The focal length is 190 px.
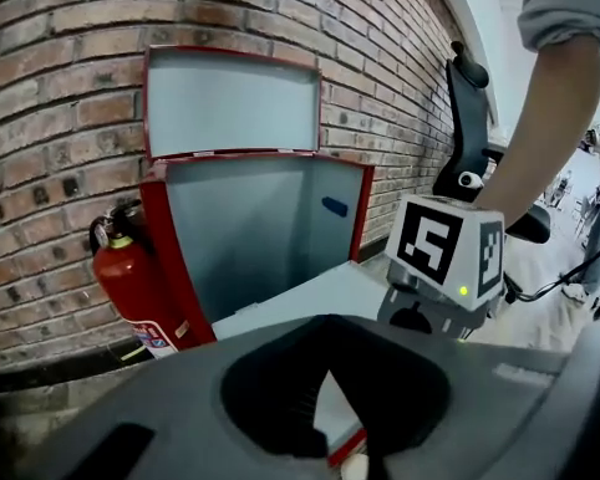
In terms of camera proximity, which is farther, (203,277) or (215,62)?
(203,277)

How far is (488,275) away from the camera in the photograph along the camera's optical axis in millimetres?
91

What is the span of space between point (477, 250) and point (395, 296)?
0.110 meters

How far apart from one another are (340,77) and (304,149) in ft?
0.796

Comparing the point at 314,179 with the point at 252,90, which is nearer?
the point at 252,90

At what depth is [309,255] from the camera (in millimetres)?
593

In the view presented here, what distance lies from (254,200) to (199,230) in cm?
13.1

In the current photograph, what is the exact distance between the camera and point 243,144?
1.115 feet

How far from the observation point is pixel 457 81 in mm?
481

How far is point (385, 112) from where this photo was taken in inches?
21.22

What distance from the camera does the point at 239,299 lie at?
516 millimetres

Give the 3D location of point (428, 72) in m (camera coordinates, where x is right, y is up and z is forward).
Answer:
(0.582, 0.776, 0.554)

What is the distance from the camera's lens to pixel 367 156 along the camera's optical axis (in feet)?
1.949

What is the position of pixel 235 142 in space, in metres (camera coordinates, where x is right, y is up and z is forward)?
(-0.127, 0.187, 0.330)

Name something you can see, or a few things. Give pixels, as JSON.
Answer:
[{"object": "red extinguisher", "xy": [130, 282]}]

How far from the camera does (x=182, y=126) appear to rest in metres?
0.277

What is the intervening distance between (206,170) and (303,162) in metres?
0.218

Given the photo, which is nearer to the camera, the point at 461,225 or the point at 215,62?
the point at 461,225
